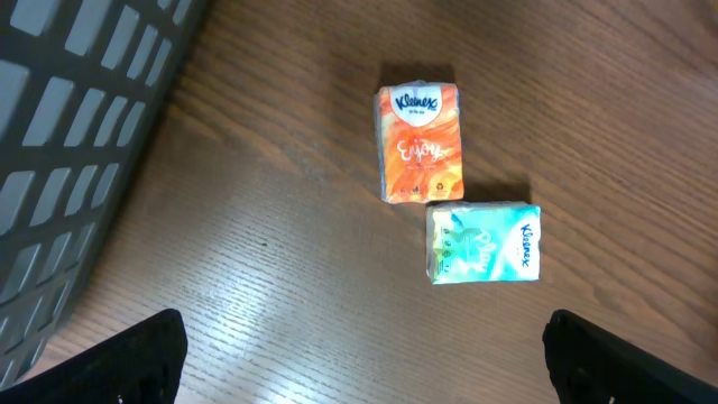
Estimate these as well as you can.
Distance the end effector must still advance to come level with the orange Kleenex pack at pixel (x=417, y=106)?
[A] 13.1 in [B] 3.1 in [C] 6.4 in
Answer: C
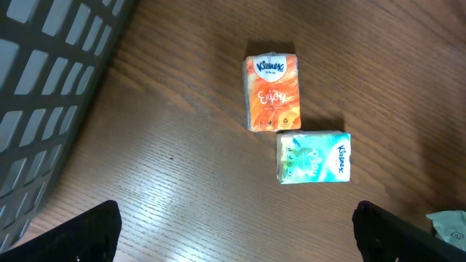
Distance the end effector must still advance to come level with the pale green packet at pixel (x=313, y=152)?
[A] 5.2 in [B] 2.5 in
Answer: A
